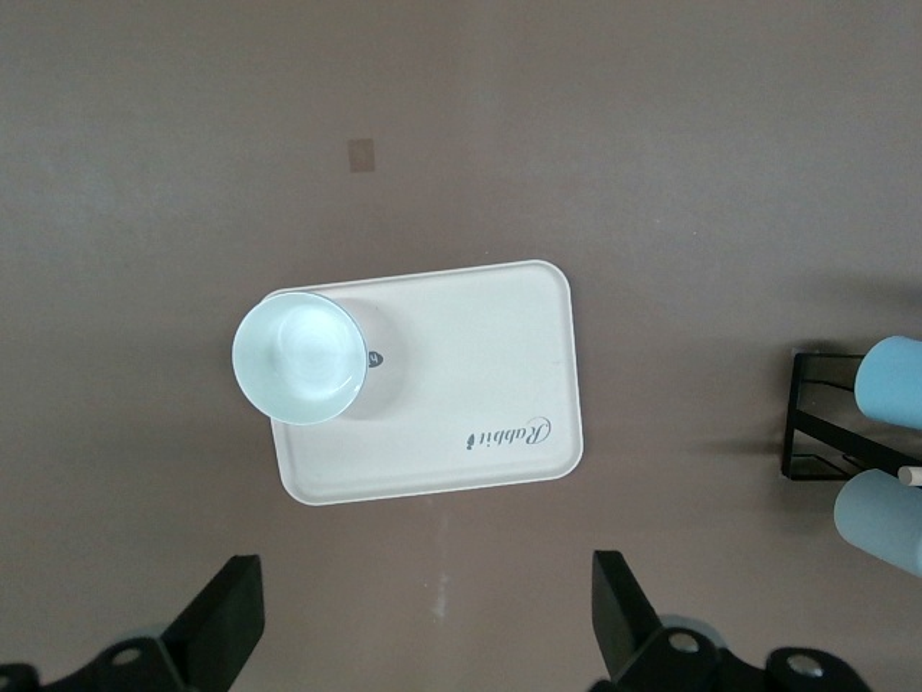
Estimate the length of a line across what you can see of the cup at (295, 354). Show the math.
Physical size ≈ 12.2 cm
Opposite edges: (251, 310), (348, 407)
Size in the image = √((348 - 251)² + (407 - 310)²) = 137 px
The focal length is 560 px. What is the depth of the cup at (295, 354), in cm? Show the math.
Depth = focal length × physical size / size in the image = 560 × 12.2 / 137 = 49.9 cm
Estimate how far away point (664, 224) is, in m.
0.538
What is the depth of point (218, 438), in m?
0.567
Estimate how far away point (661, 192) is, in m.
0.534
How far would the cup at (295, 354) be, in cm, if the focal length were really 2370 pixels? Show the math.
Depth = focal length × physical size / size in the image = 2370 × 12.2 / 137 = 211.1 cm
